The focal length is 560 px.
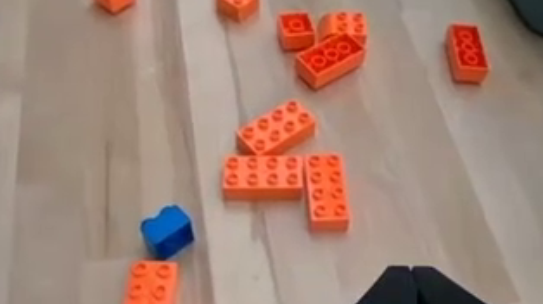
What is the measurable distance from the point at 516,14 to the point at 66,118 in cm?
48.4

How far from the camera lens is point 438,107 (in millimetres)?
536

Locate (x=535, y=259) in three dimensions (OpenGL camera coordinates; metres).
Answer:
(0.221, -0.090, -0.440)

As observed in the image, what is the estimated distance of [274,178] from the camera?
0.465 metres

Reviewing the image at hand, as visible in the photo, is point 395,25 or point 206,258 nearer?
point 206,258

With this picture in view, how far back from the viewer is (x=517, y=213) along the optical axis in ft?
1.529

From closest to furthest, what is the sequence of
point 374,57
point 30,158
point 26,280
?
point 26,280 < point 30,158 < point 374,57

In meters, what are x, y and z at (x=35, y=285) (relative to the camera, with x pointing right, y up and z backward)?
(-0.166, -0.097, -0.428)

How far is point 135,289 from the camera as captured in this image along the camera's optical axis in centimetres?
40.6

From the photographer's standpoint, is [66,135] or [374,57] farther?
[374,57]

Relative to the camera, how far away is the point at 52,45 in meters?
0.568

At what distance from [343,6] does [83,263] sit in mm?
371

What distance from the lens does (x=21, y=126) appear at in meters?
0.511

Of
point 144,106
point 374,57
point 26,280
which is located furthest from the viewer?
point 374,57

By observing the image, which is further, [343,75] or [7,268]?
[343,75]

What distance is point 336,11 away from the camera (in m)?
0.611

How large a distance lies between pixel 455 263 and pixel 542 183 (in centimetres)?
12.6

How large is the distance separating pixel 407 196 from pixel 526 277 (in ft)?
0.394

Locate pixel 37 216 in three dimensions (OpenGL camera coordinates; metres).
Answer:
(-0.175, -0.051, -0.460)

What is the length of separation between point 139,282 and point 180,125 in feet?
0.515

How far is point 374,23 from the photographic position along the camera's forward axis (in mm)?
603

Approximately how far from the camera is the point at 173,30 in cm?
58.6

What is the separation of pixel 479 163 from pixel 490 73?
12.1 cm
